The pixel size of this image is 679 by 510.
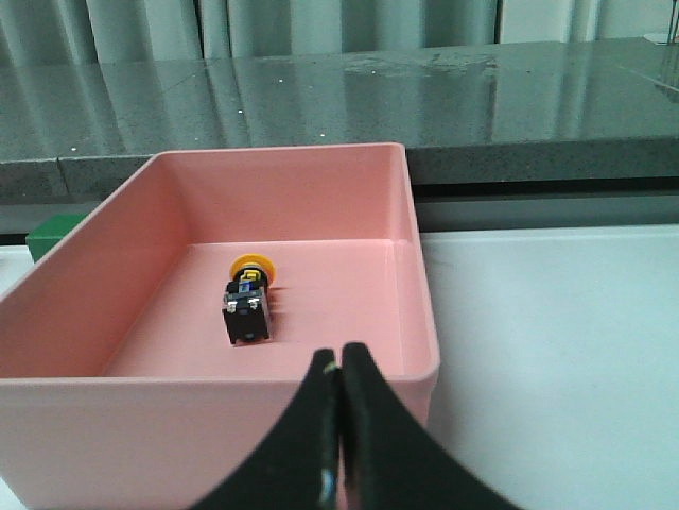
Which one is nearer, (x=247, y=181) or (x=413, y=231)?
(x=413, y=231)

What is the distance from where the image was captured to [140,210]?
457mm

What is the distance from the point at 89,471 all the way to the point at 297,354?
159 mm

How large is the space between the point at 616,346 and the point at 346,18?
863mm

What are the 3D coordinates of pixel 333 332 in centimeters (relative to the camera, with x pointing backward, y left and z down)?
(-40.9, 0.2, 7.0)

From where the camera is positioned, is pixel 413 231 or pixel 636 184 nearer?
pixel 413 231

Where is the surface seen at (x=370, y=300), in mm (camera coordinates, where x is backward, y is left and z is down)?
(-444, -30, 49)

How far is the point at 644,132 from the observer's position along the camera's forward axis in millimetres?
510

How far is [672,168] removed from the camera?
50.6 cm

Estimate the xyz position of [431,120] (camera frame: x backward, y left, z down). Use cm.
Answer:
(-58.7, -10.7, -13.7)

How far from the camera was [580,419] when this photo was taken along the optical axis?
327mm

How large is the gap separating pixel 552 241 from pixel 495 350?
0.615 ft

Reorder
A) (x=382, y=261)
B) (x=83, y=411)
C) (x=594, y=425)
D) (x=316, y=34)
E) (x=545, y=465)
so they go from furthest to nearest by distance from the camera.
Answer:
(x=316, y=34), (x=382, y=261), (x=594, y=425), (x=545, y=465), (x=83, y=411)

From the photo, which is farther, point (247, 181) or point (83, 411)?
point (247, 181)

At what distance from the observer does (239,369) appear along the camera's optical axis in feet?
1.241

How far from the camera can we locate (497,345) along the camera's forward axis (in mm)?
392

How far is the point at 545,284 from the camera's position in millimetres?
461

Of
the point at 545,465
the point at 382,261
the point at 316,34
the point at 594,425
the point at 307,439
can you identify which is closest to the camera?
the point at 307,439

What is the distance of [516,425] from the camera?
0.326 meters

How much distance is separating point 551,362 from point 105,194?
1.474 feet

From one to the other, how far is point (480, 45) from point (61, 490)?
3.284 ft

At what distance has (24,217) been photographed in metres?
0.569

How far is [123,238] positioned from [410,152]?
0.272m
